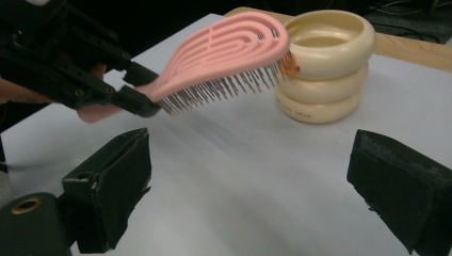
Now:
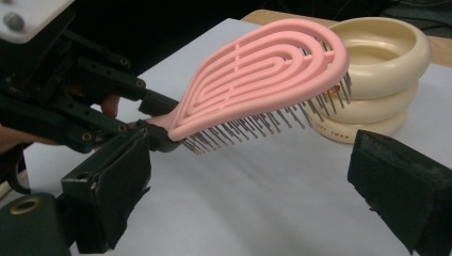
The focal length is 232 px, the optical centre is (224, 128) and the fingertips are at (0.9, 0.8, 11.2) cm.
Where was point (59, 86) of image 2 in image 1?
[55, 49]
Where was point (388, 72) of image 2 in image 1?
[338, 54]
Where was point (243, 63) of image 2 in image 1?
[214, 43]
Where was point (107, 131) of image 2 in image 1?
[96, 92]
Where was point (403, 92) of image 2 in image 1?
[354, 74]
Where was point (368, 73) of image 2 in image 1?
[322, 55]
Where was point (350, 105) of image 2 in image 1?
[310, 85]
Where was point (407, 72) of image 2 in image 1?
[354, 55]
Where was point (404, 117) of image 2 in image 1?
[358, 100]
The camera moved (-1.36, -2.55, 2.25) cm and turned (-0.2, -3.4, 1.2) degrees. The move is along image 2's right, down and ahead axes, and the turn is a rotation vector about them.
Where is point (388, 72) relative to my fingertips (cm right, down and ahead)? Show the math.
Match in image 1: (338, 54)
Lens distortion: small
Corrected for the turn = (338, 54) rotated by (0.2, 3.4, -1.2) degrees = (354, 48)
Shift in x = 354 − 388 = -34 px
Pixels from centre = 354 − 224 = 130 px
Depth = (focal length × move right − pixels from centre × move ahead) / shift = (232 × (-1.36) − 130 × 2.25) / (-34) = (-315.52 − 292.5) / (-34) = -608.02 / (-34) = 17.9 cm
Right of the camera ≈ 12.8 cm
Down from the camera ≈ -4.4 cm
Offset = (right, down, depth) − fingertips = (12.8, -4.4, 17.9) − (0.9, 0.8, 11.2) = (11.9, -5.2, 6.7) cm
Would closing now pinch that exact spot? no
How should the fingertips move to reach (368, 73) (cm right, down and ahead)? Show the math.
Match in image 1: (322, 55)
Lens distortion: small
Corrected for the turn = (322, 55) rotated by (0.2, 3.4, -1.2) degrees = (337, 50)
Shift in x = 337 − 368 = -31 px
Pixels from centre = 337 − 224 = 113 px
Depth = (focal length × move right − pixels from centre × move ahead) / shift = (232 × (-1.36) − 113 × 2.25) / (-31) = (-315.52 − 254.25) / (-31) = -569.77 / (-31) = 18.4 cm
Right of the camera = (x − centre x) × depth / focal length = (368 − 224) × 18.4 / 232 = 11.4 cm
Down from the camera = (y − centre y) × depth / focal length = (73 − 128) × 18.4 / 232 = -4.4 cm
Offset = (right, down, depth) − fingertips = (11.4, -4.4, 18.4) − (0.9, 0.8, 11.2) = (10.5, -5.2, 7.2) cm
Would closing now pinch that exact spot? no
